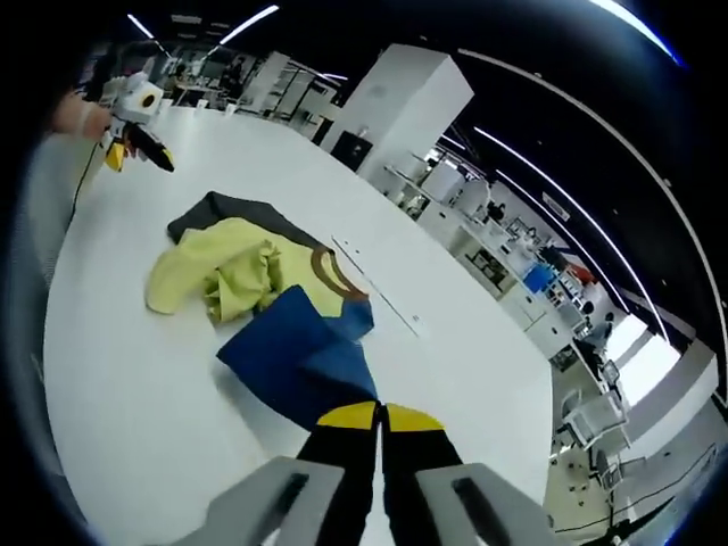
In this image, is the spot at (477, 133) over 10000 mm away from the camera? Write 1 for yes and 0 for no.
0

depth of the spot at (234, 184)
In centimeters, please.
The spot at (234, 184) sits about 46.6 cm away.

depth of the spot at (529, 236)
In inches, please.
Close to 202.1 in.

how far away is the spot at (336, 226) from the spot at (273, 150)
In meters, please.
Roughly 0.594 m in a straight line.

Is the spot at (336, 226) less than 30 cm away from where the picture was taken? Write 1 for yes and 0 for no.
0

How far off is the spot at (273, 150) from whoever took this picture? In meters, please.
Approximately 0.817 m.

